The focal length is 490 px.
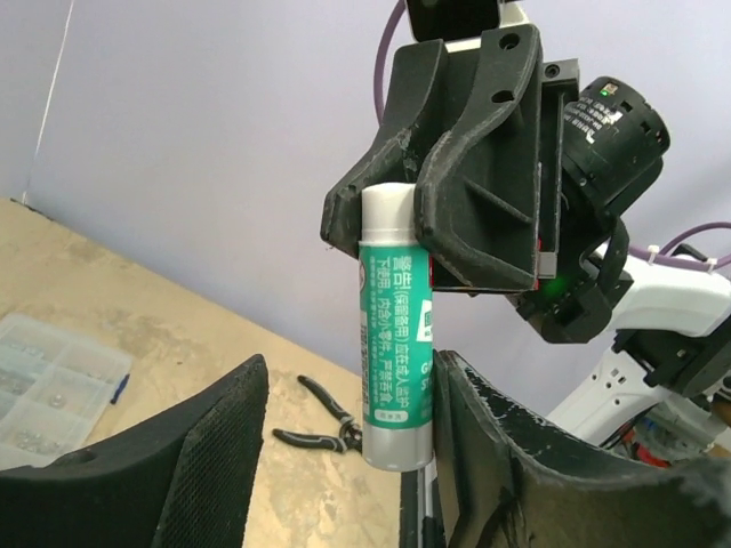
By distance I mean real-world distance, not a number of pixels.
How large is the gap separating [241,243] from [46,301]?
278 mm

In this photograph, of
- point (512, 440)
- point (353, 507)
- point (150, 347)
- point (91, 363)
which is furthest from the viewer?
point (150, 347)

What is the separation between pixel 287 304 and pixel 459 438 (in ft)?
2.469

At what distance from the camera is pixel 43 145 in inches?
30.39

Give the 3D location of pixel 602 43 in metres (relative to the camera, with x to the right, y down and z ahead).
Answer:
(0.306, -0.297, 0.620)

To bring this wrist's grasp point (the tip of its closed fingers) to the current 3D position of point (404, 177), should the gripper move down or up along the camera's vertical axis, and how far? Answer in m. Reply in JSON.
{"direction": "up", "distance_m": 0.058}

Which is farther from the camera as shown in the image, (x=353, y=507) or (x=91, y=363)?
(x=353, y=507)

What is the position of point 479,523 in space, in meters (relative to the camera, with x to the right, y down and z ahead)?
(0.018, 0.040, 0.078)

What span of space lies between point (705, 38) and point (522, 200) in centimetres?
63.3

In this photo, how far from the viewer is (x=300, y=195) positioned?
0.755 metres

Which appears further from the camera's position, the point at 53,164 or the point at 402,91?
the point at 53,164

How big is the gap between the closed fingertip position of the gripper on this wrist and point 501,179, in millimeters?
83

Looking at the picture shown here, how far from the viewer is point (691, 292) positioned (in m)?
0.392

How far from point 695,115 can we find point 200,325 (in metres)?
0.757

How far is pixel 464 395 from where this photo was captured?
10.3 cm

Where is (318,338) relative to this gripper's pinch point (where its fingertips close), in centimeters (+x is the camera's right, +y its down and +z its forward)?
(-7.9, 8.6, 70.6)

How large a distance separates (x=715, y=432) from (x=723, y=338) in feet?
3.772

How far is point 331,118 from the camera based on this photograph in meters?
0.703

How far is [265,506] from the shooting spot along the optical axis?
1.805ft

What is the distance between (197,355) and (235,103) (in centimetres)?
36.2

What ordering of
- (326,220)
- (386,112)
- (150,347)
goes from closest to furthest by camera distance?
1. (326,220)
2. (386,112)
3. (150,347)

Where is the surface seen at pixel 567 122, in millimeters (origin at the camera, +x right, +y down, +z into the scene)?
(107, -80, 256)

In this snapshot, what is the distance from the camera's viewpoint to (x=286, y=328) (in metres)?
0.853

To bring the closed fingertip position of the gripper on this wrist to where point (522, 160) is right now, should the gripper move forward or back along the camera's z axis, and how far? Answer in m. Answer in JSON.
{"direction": "forward", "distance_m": 0.026}

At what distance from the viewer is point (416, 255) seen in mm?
122

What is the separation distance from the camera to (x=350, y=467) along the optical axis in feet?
2.168

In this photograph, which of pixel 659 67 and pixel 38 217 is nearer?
pixel 659 67
